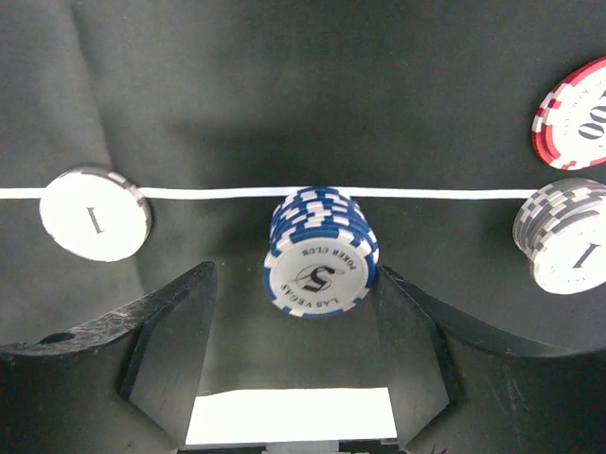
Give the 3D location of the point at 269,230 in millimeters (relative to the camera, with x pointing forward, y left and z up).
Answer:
(158, 13, -2)

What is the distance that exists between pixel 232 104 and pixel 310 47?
3.2cm

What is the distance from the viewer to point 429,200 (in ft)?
0.51

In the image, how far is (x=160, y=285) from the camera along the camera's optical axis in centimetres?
17.2

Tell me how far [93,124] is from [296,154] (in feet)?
0.24

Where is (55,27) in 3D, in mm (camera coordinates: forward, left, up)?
(115, 77, 62)

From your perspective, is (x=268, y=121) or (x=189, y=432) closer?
(x=268, y=121)

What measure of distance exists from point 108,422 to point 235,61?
0.11m

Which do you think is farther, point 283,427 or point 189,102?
point 283,427

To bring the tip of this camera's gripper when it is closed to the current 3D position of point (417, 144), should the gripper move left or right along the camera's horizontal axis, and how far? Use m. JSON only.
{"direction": "right", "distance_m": 0.047}

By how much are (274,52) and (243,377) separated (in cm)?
17.1

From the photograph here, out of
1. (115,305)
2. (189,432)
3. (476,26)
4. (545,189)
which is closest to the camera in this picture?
(476,26)

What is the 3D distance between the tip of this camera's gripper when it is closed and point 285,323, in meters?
0.05

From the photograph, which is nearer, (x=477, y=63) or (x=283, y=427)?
(x=477, y=63)

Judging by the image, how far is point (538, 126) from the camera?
0.14 meters

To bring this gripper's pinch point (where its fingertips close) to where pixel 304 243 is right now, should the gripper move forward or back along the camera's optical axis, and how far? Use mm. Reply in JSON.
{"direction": "back", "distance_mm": 26}

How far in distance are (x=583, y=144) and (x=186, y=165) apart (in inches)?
5.87

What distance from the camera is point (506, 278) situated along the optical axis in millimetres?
179

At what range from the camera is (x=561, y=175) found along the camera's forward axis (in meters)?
0.15

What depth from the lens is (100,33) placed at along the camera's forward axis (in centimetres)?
11.6

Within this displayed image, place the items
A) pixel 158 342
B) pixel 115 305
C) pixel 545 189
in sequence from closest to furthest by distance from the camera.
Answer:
pixel 158 342, pixel 545 189, pixel 115 305

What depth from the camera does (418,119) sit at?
5.34 inches

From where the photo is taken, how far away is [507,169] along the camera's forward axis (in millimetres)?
148

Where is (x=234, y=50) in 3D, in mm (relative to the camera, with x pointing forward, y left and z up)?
(121, 22, 57)

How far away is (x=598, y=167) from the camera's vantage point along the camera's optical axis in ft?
0.49

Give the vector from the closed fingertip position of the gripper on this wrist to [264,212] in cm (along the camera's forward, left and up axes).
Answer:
(0.4, 1.2, 2.4)

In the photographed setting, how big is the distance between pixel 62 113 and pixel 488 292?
0.650 feet
